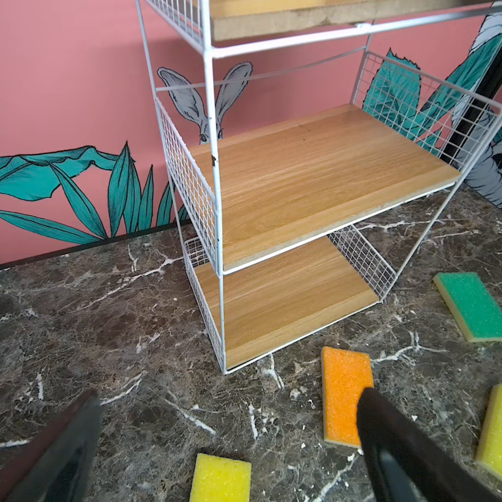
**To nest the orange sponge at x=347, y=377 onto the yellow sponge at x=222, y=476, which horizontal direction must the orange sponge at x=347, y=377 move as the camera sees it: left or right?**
left

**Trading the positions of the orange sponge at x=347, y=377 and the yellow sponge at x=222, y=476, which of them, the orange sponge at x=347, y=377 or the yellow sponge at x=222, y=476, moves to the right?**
the yellow sponge

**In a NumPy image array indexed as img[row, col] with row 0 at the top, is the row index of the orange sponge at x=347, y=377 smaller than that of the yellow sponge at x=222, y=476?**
yes

